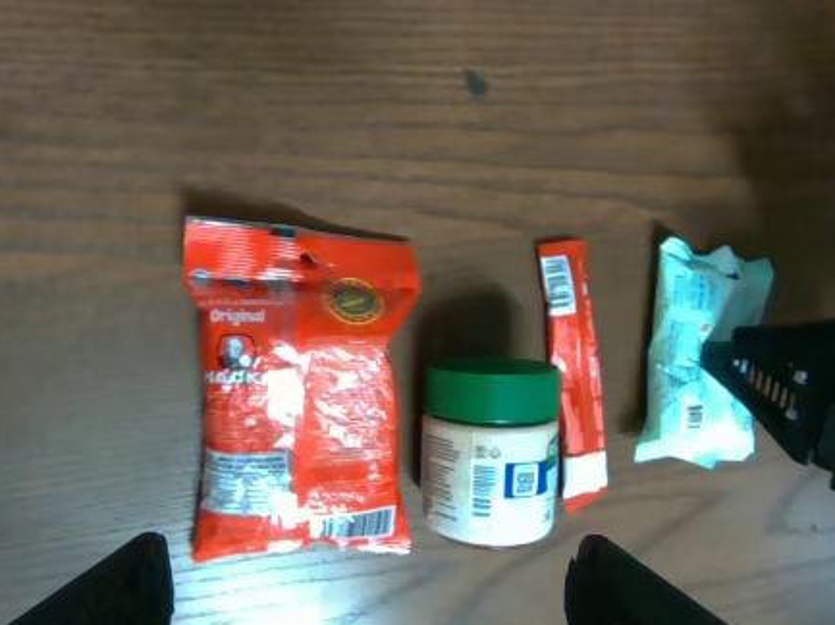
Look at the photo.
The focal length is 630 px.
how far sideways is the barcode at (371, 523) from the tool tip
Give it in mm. Right 3 millimeters.
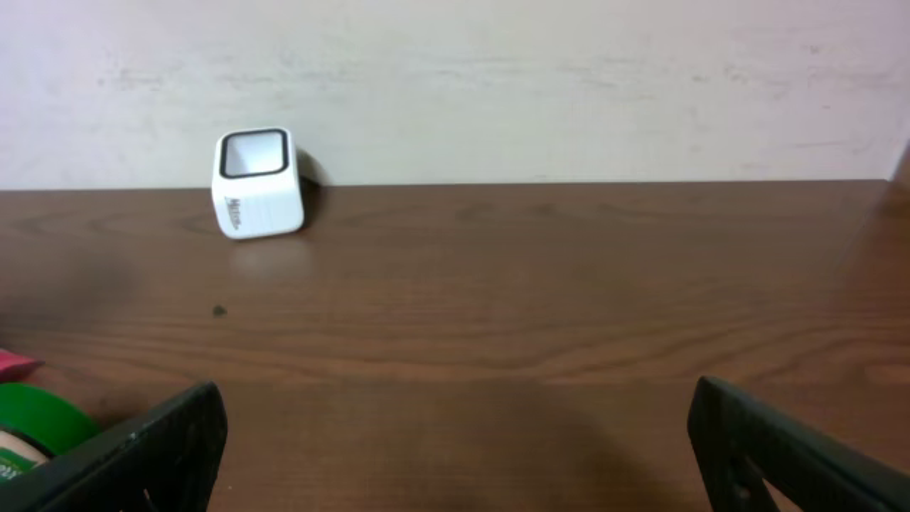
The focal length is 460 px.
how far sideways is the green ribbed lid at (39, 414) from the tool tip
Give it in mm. Left 208 millimeters.
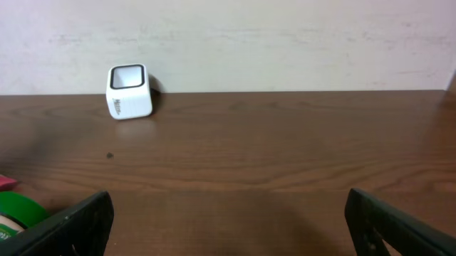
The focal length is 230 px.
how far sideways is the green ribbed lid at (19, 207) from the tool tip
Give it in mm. Left 208 millimeters.
